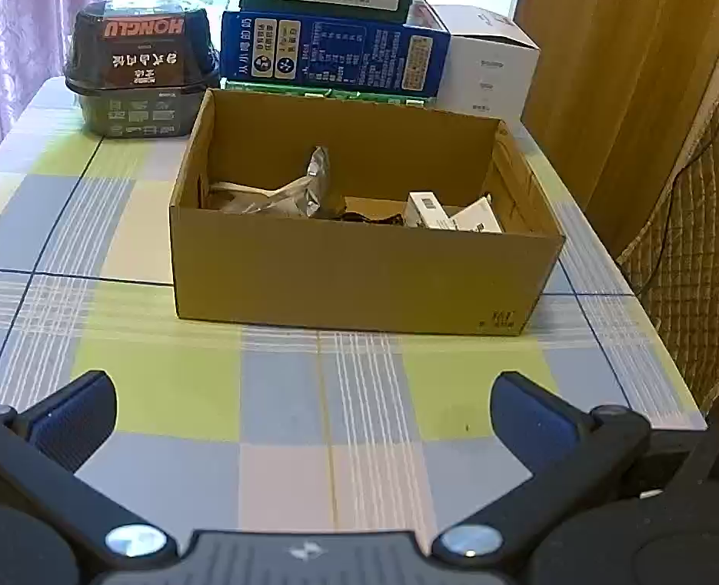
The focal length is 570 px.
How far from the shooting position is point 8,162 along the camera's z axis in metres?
0.626

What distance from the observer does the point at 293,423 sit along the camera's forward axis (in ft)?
1.498

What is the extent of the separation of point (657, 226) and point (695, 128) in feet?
0.778

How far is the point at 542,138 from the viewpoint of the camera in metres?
1.023

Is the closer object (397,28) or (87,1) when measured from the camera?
(397,28)

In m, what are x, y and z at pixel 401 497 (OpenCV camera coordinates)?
(0.034, 0.158, 0.422)

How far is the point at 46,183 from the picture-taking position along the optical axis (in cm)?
61.3

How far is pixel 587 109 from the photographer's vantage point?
0.995m

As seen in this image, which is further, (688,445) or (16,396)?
(16,396)

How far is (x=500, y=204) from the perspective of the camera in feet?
2.056

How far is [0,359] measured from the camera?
43.5 centimetres

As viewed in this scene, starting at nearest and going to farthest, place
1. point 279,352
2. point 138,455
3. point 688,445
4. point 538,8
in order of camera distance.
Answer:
point 688,445 → point 138,455 → point 279,352 → point 538,8

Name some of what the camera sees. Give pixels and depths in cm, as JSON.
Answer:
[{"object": "open cardboard box", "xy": [355, 278], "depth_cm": 48.9}, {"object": "table", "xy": [132, 362], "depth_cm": 46.7}]

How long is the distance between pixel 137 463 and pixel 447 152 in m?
0.471

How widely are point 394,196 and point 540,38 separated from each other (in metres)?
0.450

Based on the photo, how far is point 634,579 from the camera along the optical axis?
0.175 ft

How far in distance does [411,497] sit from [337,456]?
0.218 feet

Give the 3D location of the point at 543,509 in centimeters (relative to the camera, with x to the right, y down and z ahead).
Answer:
(2.5, 2.9, 7.0)
